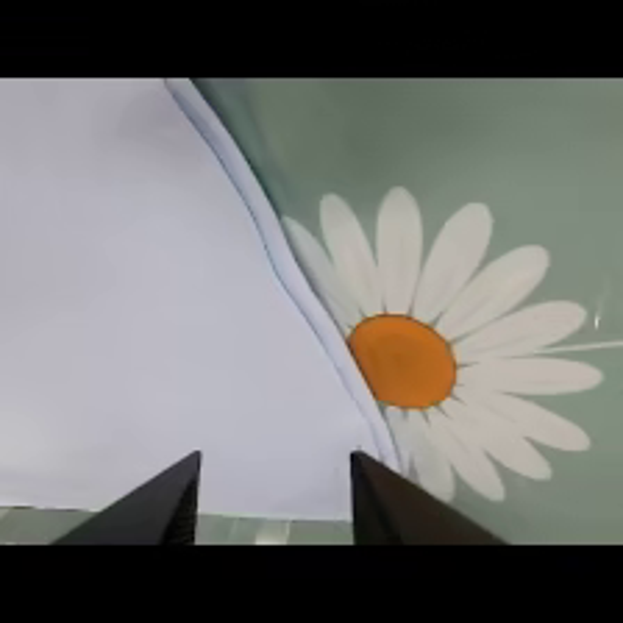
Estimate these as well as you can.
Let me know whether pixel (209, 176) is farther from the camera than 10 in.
No
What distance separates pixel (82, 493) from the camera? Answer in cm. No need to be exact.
Approximately 37 cm.
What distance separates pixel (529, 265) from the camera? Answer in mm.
Its depth is about 186 mm.
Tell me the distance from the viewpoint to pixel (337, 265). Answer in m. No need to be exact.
The camera is 0.21 m from pixel (337, 265).
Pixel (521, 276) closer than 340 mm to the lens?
Yes
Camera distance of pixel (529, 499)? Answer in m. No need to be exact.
I'd estimate 0.23 m.
